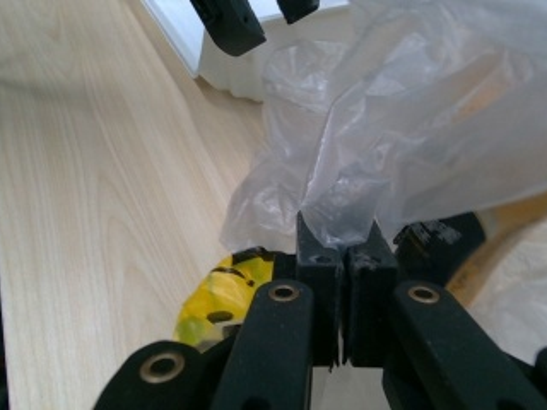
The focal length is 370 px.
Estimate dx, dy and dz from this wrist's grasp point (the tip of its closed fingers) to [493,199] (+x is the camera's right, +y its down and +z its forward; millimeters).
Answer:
(56, -8, 4)

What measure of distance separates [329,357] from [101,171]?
0.249 m

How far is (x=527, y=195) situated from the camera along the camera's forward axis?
0.123 m

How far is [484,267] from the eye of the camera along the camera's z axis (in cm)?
16.1

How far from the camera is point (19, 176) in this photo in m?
0.274

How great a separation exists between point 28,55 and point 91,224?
0.228 metres

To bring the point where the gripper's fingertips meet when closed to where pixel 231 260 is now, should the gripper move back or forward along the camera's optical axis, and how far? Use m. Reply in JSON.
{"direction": "forward", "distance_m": 0.078}

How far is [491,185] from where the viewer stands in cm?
10.3

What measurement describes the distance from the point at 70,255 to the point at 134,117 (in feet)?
0.435

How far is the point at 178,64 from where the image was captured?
36.6 cm

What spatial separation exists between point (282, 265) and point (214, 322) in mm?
89

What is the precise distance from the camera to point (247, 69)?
304 millimetres

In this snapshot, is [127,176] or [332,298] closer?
[332,298]

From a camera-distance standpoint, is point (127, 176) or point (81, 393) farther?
point (127, 176)

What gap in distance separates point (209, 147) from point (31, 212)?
0.420 ft

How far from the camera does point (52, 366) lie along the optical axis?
19.6 centimetres

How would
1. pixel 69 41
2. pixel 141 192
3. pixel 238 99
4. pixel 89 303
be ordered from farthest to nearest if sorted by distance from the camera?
pixel 69 41 → pixel 238 99 → pixel 141 192 → pixel 89 303

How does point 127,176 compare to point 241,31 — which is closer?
point 241,31

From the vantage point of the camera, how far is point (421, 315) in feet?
0.210

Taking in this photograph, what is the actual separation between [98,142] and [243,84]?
126 millimetres

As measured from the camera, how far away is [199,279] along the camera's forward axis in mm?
226

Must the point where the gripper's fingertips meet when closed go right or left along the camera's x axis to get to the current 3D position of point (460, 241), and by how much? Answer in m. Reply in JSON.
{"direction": "right", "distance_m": 0.064}

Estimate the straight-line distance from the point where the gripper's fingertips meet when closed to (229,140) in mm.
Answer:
204

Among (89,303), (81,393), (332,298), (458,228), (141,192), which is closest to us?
(332,298)

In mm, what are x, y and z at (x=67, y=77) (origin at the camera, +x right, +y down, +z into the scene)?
(-188, -117, 348)

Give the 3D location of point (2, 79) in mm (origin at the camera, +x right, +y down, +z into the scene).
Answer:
(-242, -113, 345)

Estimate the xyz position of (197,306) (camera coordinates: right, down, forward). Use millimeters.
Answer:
(-35, 47, 173)
